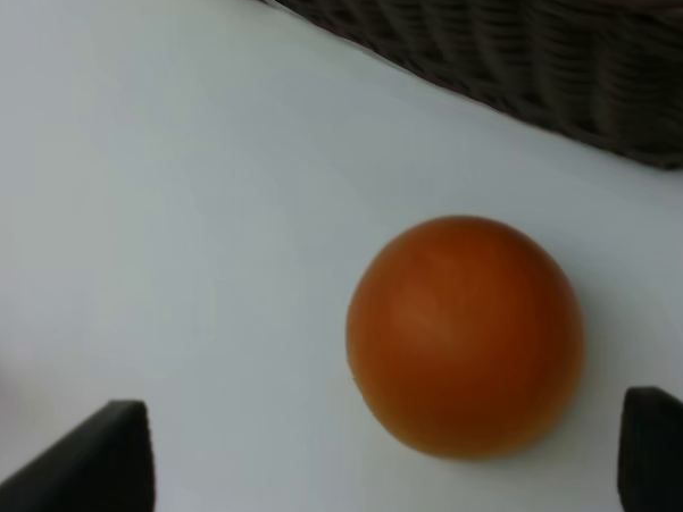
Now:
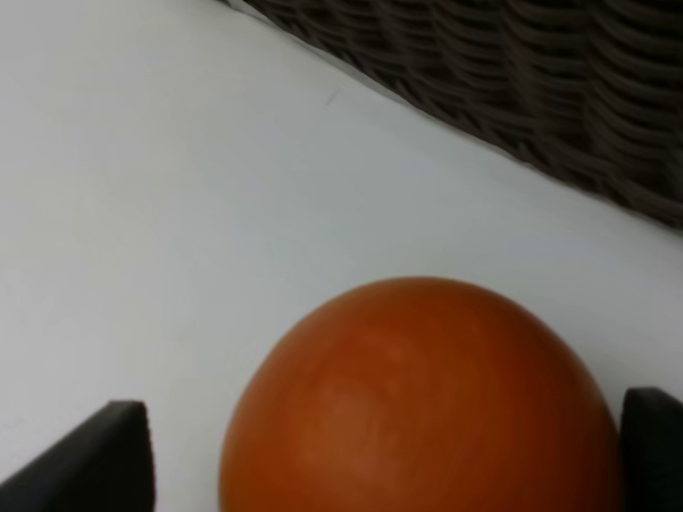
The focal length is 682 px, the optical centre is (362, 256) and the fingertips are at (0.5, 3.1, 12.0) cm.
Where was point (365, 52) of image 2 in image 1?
[379, 41]
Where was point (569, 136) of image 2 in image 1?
[529, 96]
